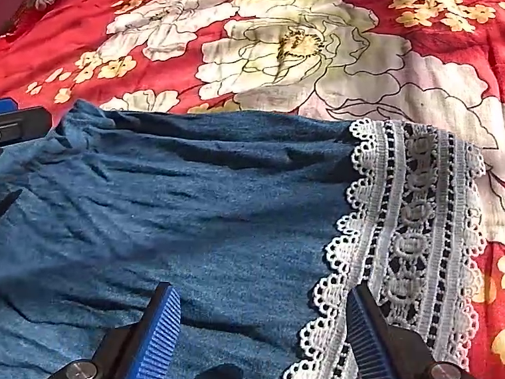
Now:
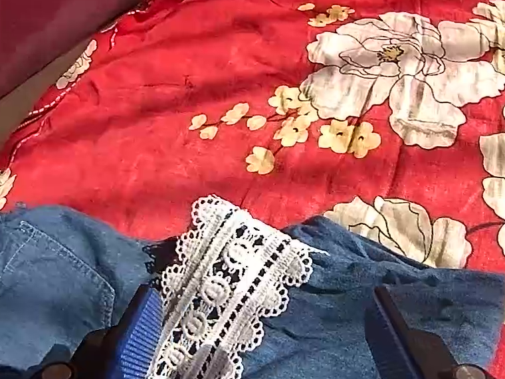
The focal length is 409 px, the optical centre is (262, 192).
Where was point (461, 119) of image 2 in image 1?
[192, 38]
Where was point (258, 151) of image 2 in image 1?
[62, 90]
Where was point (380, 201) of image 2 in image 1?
[127, 95]
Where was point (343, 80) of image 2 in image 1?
[121, 38]
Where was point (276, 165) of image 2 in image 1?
[71, 95]
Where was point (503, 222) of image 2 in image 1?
[206, 83]
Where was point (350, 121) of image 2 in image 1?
[120, 59]
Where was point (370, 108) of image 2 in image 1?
[134, 48]
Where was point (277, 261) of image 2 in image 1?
hidden
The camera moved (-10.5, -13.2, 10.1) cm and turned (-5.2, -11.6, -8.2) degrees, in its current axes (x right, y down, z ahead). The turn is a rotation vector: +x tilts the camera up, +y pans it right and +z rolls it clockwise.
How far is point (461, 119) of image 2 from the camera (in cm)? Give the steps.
Same point in image 1: (192, 38)
Lens distortion: too large to triangulate
Estimated depth ≈ 25.3 cm
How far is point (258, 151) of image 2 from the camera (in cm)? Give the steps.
Same point in image 1: (62, 90)
Lens distortion: too large to triangulate
Estimated depth ≈ 29.1 cm
